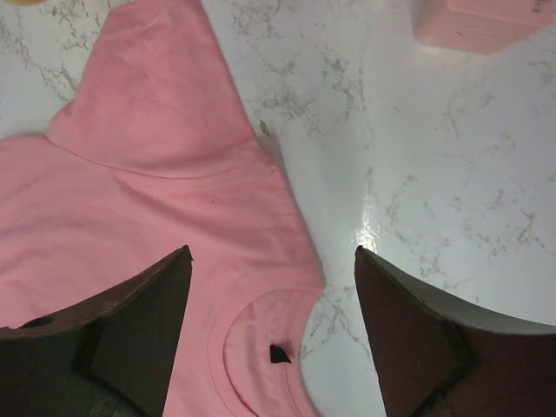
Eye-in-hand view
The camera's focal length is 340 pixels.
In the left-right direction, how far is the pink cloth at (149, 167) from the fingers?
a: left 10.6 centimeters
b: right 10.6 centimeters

a: left 10.6 centimeters

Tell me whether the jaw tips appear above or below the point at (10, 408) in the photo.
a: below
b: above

b: above

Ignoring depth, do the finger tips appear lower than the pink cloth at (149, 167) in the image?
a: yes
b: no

a: yes

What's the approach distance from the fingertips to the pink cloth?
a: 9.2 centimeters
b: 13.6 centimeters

b: 13.6 centimeters

